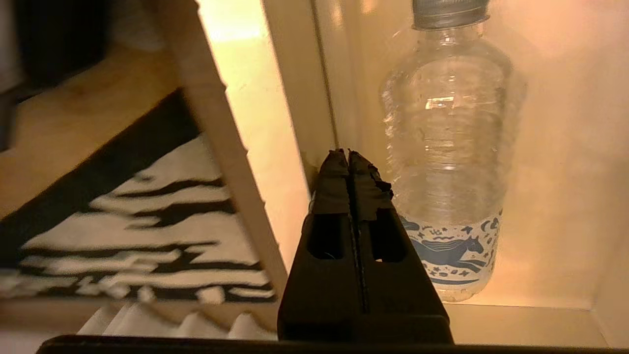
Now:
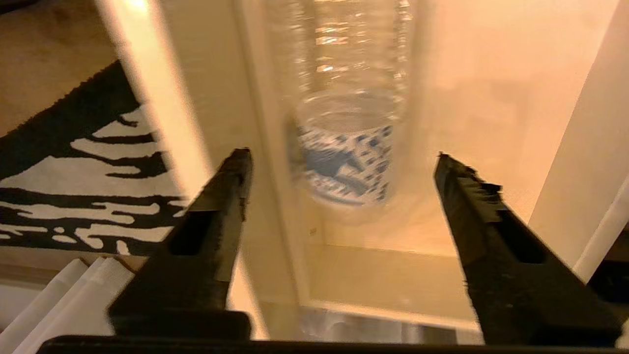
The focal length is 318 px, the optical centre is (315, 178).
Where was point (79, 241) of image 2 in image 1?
[106, 289]
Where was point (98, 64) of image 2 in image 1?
[113, 130]
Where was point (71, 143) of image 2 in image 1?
[93, 201]
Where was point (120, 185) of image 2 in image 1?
[139, 236]
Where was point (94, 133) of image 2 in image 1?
[113, 191]
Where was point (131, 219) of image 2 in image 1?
[153, 267]
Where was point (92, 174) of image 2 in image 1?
[113, 227]
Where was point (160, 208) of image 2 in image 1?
[181, 254]
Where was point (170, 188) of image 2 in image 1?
[188, 235]
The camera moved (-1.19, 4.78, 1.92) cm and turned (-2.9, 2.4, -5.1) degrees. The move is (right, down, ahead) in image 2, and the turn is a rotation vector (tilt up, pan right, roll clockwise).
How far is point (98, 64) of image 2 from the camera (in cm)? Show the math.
Match in image 1: (113, 130)
Lens distortion: small
Without the rotation = (113, 130) rotated by (2.9, -2.4, 5.1) degrees = (98, 93)
Shift in y = 93 − 64 = 29 px
Pixels from centre = 93 − 178 = -85 px
Depth = (focal length × move down − pixels from centre × move ahead) ÷ shift = (318 × 4.78 − (-85) × 1.92) ÷ 29 = (1520.04 − (-163.2)) ÷ 29 = 1683.24 ÷ 29 = 58.0 cm
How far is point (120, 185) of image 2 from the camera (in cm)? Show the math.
Match in image 1: (139, 236)
Lens distortion: small
Without the rotation = (139, 236) rotated by (2.9, -2.4, 5.1) degrees = (119, 204)
Shift in y = 204 − 185 = 19 px
Pixels from centre = 204 − 178 = 26 px
Depth = (focal length × move down − pixels from centre × move ahead) ÷ shift = (318 × 4.78 − 26 × 1.92) ÷ 19 = (1520.04 − 49.92) ÷ 19 = 1470.12 ÷ 19 = 77.4 cm
